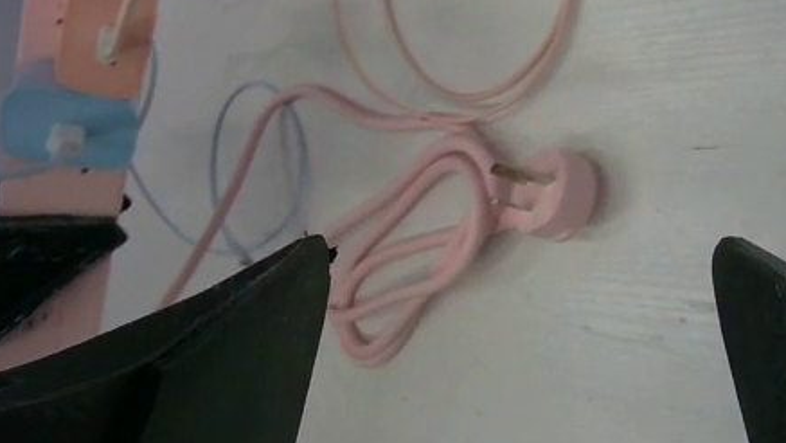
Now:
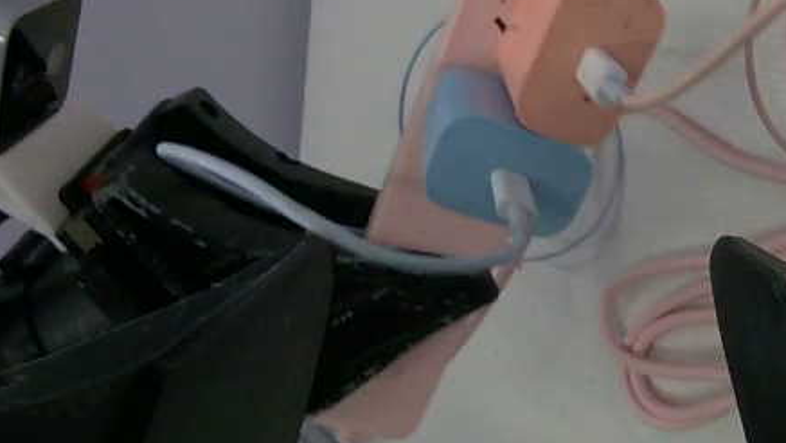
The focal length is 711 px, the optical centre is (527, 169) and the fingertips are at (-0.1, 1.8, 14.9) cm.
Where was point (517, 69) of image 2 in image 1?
[58, 50]
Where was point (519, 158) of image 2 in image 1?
[74, 113]
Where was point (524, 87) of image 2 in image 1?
[60, 60]
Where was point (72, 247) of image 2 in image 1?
out of view
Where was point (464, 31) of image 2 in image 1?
[32, 34]
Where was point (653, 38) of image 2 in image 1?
[152, 13]
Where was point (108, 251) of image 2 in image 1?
out of view
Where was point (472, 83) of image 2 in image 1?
[41, 74]
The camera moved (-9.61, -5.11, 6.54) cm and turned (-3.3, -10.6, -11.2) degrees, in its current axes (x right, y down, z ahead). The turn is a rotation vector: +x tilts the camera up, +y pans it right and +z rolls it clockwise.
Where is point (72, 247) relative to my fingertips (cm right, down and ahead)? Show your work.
In image 1: out of view, so can't triangulate
Estimated depth ≈ 19.5 cm
Right of the camera ≈ -12.7 cm
Down from the camera ≈ 2.2 cm
Offset = (right, down, depth) − fingertips = (-12.7, 2.2, 19.5) − (-0.1, 1.8, 14.9) = (-12.6, 0.4, 4.6) cm
Would the fingertips close on that exact spot? no
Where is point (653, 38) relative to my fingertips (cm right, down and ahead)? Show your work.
In image 1: (152, 13)
Lens distortion: small
Without the rotation = (152, 13) rotated by (3.3, 10.6, 11.2) degrees = (340, -72)
Shift in x = 340 − 653 = -313 px
Pixels from centre = 340 − 527 = -187 px
Depth = (focal length × move right − pixels from centre × move ahead) ÷ shift = (711 × (-9.61) − (-187) × 6.54) ÷ (-313) = (-6832.71 − (-1222.98)) ÷ (-313) = -5609.73 ÷ (-313) = 17.9 cm
Right of the camera = (x − centre x) × depth ÷ focal length = (653 − 527) × 17.9 ÷ 711 = 3.2 cm
Down from the camera = (y − centre y) × depth ÷ focal length = (38 − 169) × 17.9 ÷ 711 = -3.3 cm
Offset = (right, down, depth) − fingertips = (3.2, -3.3, 17.9) − (-0.1, 1.8, 14.9) = (3.3, -5.1, 3.0) cm
Would the fingertips close on that exact spot? no
